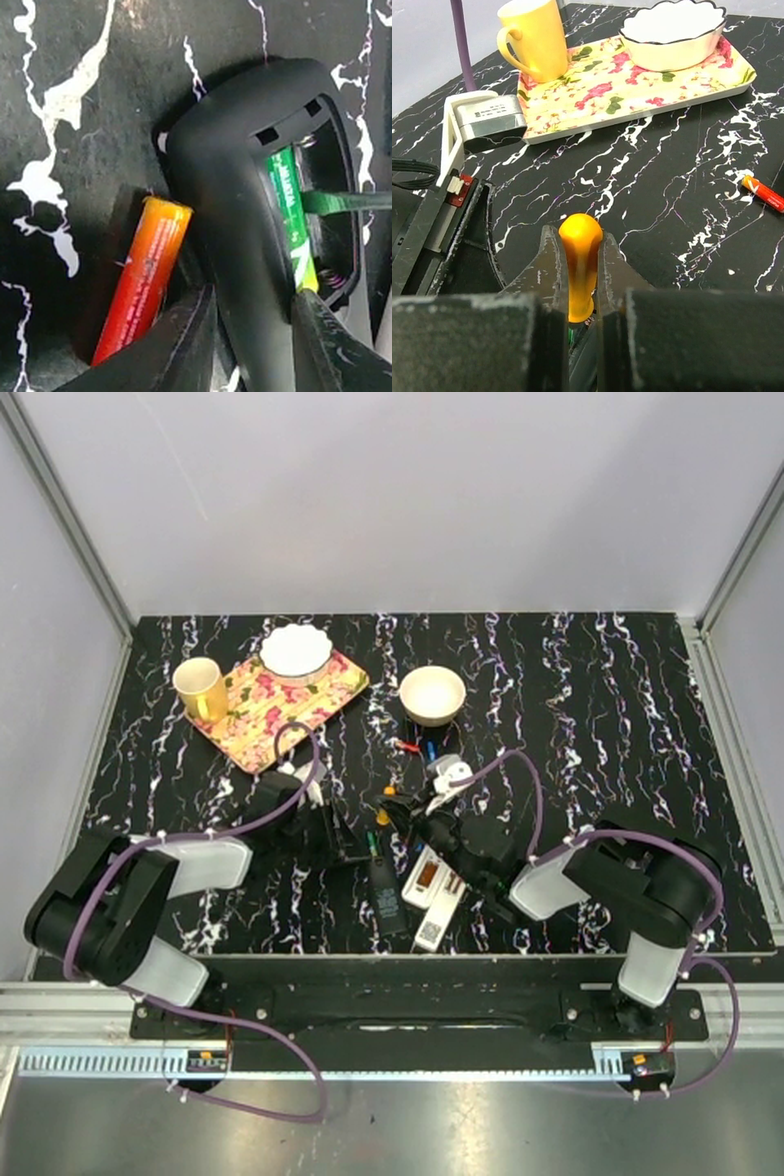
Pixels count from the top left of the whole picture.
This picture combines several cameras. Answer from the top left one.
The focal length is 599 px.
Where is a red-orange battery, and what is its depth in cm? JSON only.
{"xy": [144, 265], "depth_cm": 13.1}
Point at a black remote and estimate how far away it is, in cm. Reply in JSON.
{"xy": [253, 150], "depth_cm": 12.8}
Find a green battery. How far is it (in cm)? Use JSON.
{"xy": [286, 191], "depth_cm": 13.6}
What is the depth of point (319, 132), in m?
0.14
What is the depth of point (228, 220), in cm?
13.5
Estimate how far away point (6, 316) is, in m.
0.12
